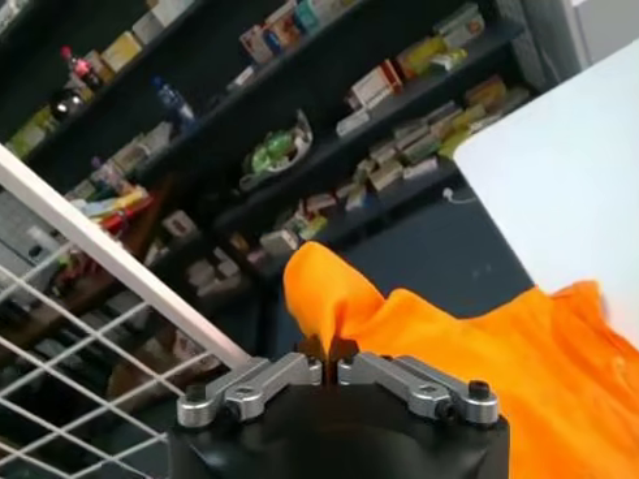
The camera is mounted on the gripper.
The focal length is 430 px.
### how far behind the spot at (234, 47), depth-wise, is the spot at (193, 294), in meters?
The spot at (193, 294) is farther by 0.62 m.

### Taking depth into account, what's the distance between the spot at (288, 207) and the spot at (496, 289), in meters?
Estimated: 1.04 m.

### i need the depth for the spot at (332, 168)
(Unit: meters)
Looks like 1.99 m.

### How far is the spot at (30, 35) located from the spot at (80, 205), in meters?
It's about 0.68 m.

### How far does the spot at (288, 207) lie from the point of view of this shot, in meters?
Estimated at 2.10 m.

